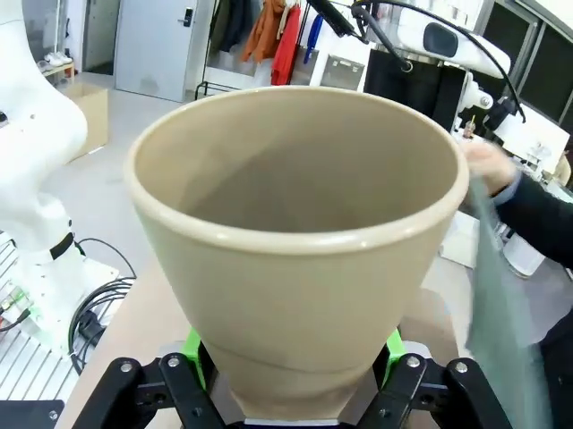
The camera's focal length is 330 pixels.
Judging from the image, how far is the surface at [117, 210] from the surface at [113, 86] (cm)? I get 270.5 centimeters.
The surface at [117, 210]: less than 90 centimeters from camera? No
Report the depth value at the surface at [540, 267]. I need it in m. Around 2.665 meters.
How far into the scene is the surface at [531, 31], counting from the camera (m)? It's about 2.595 meters away.
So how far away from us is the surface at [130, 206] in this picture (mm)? Close to 1931 millimeters.
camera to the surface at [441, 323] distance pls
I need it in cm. 58.0 centimeters or so.
